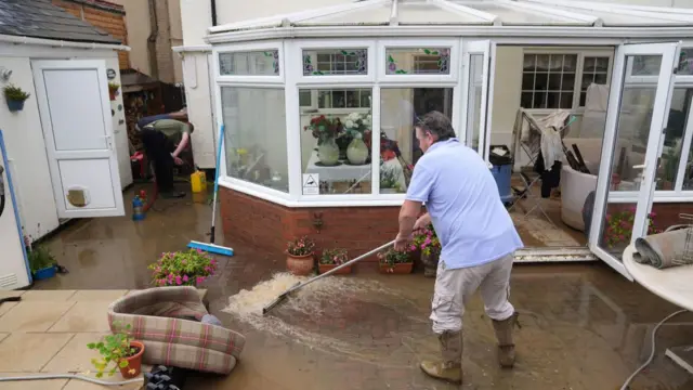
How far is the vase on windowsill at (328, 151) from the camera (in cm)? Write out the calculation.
Opposite edges: (329, 138), (329, 165)
True size ≈ 31.6 cm
Size in pixels = 165 − 138 = 27 px
Focal length ≈ 490 px
Depth = focal length × true size ÷ size in pixels = 490 × 31.6 ÷ 27 = 573.5 cm
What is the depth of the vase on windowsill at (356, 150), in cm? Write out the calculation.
Opposite edges: (356, 136), (356, 165)
True size ≈ 32.8 cm
Size in pixels = 165 − 136 = 29 px
Depth = focal length × true size ÷ size in pixels = 490 × 32.8 ÷ 29 = 554.2 cm
